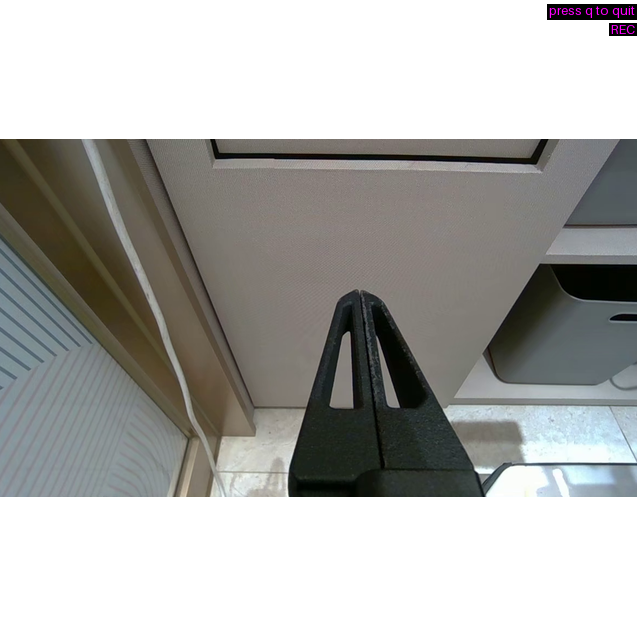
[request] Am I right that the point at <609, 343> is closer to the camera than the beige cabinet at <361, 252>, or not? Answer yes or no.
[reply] No
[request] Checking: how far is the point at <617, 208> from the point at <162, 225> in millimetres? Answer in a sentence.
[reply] The segment joining the point at <617, 208> and the point at <162, 225> has a length of 494mm.
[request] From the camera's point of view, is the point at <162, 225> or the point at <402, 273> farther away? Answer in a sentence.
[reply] Between the point at <402, 273> and the point at <162, 225>, the object deeper in the scene is the point at <402, 273>.
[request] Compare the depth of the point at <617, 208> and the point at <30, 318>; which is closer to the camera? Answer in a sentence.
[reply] In the comparison between the point at <617, 208> and the point at <30, 318>, the closer to the camera is the point at <30, 318>.
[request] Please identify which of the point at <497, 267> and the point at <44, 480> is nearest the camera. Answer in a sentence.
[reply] Looking at the point at <497, 267> and the point at <44, 480>, what sits nearer the lens is the point at <44, 480>.
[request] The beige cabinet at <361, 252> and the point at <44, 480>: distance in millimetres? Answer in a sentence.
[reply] The beige cabinet at <361, 252> and the point at <44, 480> sit about 358mm from each other.
